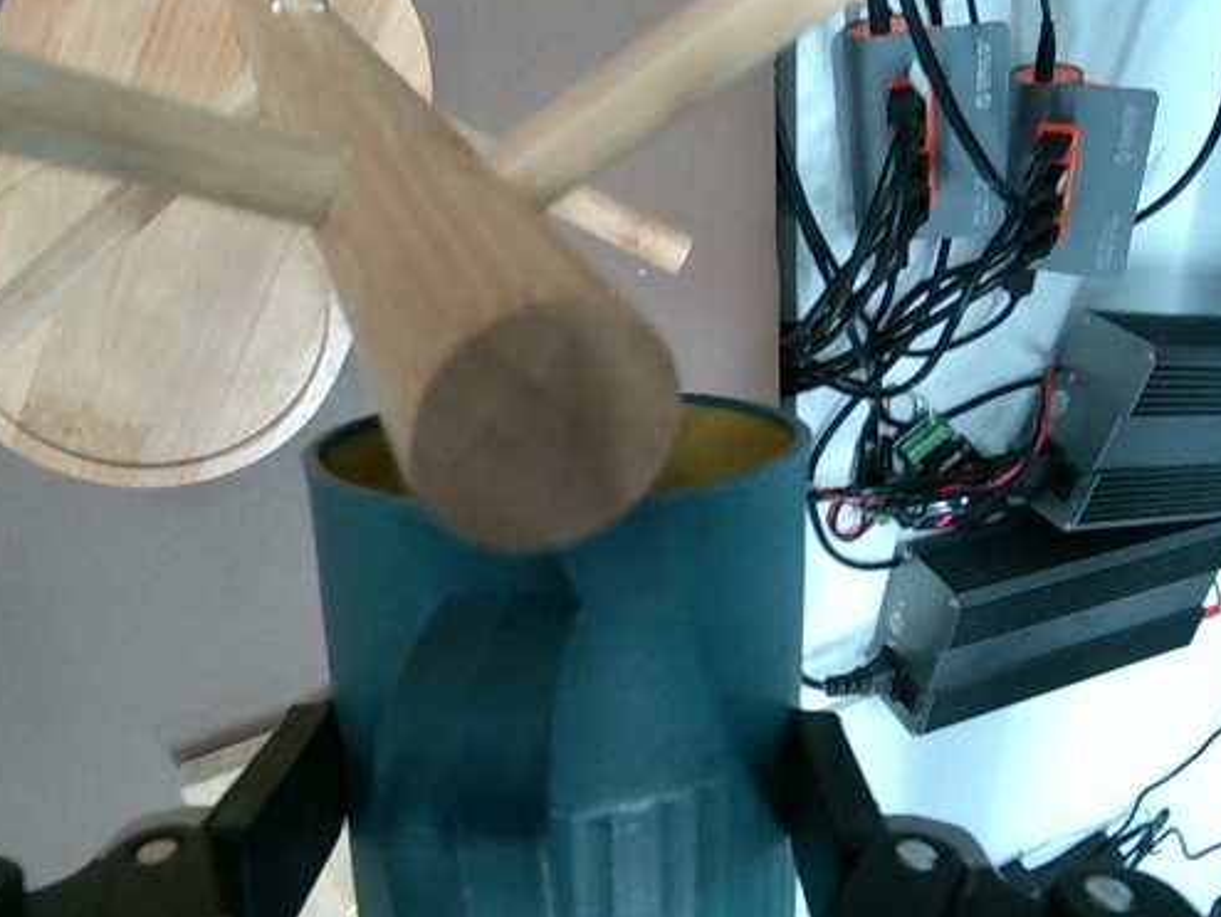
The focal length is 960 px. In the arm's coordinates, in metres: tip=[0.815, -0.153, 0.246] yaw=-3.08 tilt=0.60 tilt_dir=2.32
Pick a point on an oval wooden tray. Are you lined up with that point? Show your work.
Oval wooden tray: at (201, 344)
Spot straight below the gripper: (333, 283)
Offset right in the image ≈ -0.050 m
Offset up in the image ≈ -0.015 m
Image right, in the arm's axes = (cos(yaw), sin(yaw)) = (cos(-3.08), sin(-3.08)) = (-0.998, -0.062)
Image up, in the arm's axes = (-sin(yaw), cos(yaw)) = (0.062, -0.998)
Move = offset right · image right + offset up · image up = -0.050 · (-0.998, -0.062) + (-0.015) · (0.062, -0.998) = (0.049, 0.018) m
New position = tip + move = (0.815, -0.153) + (0.049, 0.018) = (0.864, -0.135) m
Length of the move = √(0.049² + 0.018²) = 0.052 m
Lined up (within 0.02 m)? 0.052 ≥ 0.02, so no
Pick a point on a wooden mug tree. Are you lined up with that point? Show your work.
Wooden mug tree: at (530, 406)
Spot straight below the gripper: (333, 283)
Offset right in the image ≈ -0.013 m (measured parallel to the ground, though from here the point appears right of the landing spot)
Offset up in the image ≈ 0.098 m (measured parallel to the ground, though from here the point appears below the landing spot)
Image right, in the arm's axes = (cos(yaw), sin(yaw)) = (cos(-3.08), sin(-3.08)) = (-0.998, -0.062)
Image up, in the arm's axes = (-sin(yaw), cos(yaw)) = (0.062, -0.998)
Move = offset right · image right + offset up · image up = -0.013 · (-0.998, -0.062) + 0.098 · (0.062, -0.998) = (0.019, -0.097) m
New position = tip + move = (0.815, -0.153) + (0.019, -0.097) = (0.834, -0.250) m
Length of the move = √(0.019² + (-0.097)²) = 0.099 m
Lined up (within 0.02 m)? 0.099 ≥ 0.02, so no
